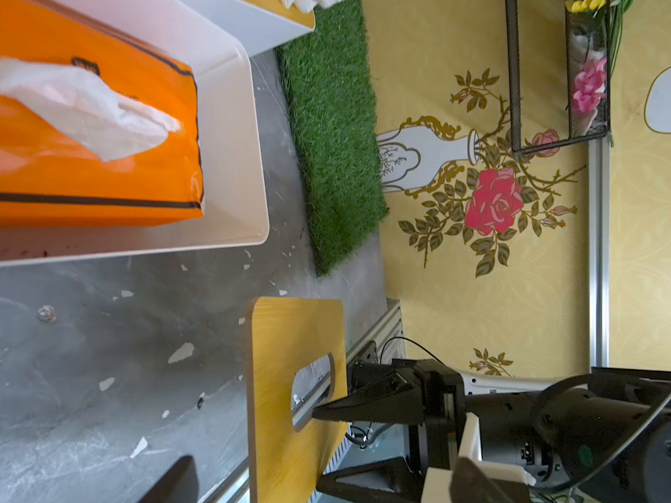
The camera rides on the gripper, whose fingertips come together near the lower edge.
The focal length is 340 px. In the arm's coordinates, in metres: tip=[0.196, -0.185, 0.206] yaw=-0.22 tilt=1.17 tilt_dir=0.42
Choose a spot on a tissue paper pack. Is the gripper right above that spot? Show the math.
Tissue paper pack: at (5, 114)
Spot straight below the gripper: (2, 402)
Error right in the picture ≈ -0.039 m
Error up in the picture ≈ 0.110 m
Picture right, in the arm's axes = (cos(yaw), sin(yaw)) = (cos(-0.22), sin(-0.22)) = (0.976, -0.218)
Picture up, in the arm's axes = (-sin(yaw), cos(yaw)) = (0.218, 0.976)
Move = error right · picture right + error up · picture up = -0.039 · (0.976, -0.218) + 0.110 · (0.218, 0.976) = (-0.014, 0.116) m
New position = tip + move = (0.196, -0.185) + (-0.014, 0.116) = (0.182, -0.069) m
Distance to move = √((-0.014)² + 0.116²) = 0.117 m
Lined up (within 0.02 m)? 0.117 ≥ 0.02, so no
